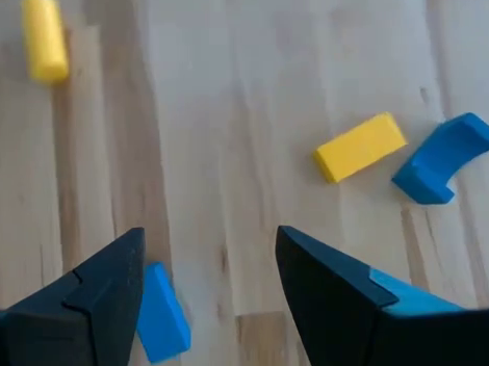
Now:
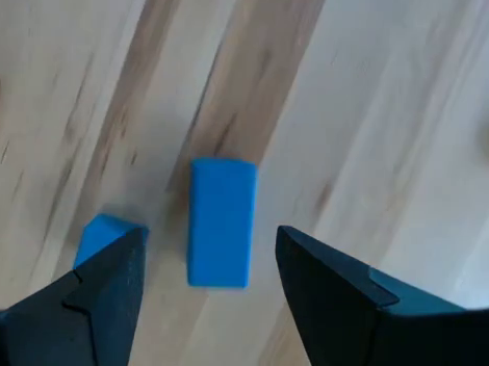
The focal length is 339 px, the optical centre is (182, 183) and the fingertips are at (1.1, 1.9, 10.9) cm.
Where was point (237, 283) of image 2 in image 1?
[179, 348]
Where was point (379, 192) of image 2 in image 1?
[260, 238]
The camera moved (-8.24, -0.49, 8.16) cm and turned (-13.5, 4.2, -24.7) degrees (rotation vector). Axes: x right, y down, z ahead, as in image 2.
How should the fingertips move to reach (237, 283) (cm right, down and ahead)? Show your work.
Same point in image 1: (179, 348)
Lens distortion: small
Without the rotation = (179, 348) rotated by (13.5, -4.2, 24.7) degrees = (108, 241)
Disparity in x = 108 - 237 = -129 px
Pixels from centre = 108 - 182 = -74 px
Depth = (focal length * move right - pixels from centre * move ahead) / disparity = (339 * (-8.24) - (-74) * 8.16) / (-129) = (-2793.36 - (-603.84)) / (-129) = -2189.52 / (-129) = 17.0 cm
Right of the camera = (x - centre x) * depth / focal length = (237 - 182) * 17.0 / 339 = 2.8 cm
Down from the camera = (y - centre y) * depth / focal length = (283 - 183) * 17.0 / 339 = 5.0 cm
Offset = (right, down, depth) - fingertips = (2.8, 5.0, 17.0) - (1.1, 1.9, 10.9) = (1.7, 3.1, 6.1) cm
Between the fingers? no
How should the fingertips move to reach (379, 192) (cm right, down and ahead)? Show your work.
Same point in image 1: (260, 238)
Lens distortion: small
Without the rotation = (260, 238) rotated by (13.5, -4.2, 24.7) degrees = (221, 181)
Disparity in x = 221 - 379 = -158 px
Pixels from centre = 221 - 182 = 39 px
Depth = (focal length * move right - pixels from centre * move ahead) / disparity = (339 * (-8.24) - 39 * 8.16) / (-158) = (-2793.36 - 318.24) / (-158) = -3111.6 / (-158) = 19.7 cm
Right of the camera = (x - centre x) * depth / focal length = (379 - 182) * 19.7 / 339 = 11.4 cm
Down from the camera = (y - centre y) * depth / focal length = (192 - 183) * 19.7 / 339 = 0.5 cm
Offset = (right, down, depth) - fingertips = (11.4, 0.5, 19.7) - (1.1, 1.9, 10.9) = (10.3, -1.4, 8.8) cm
Between the fingers? no
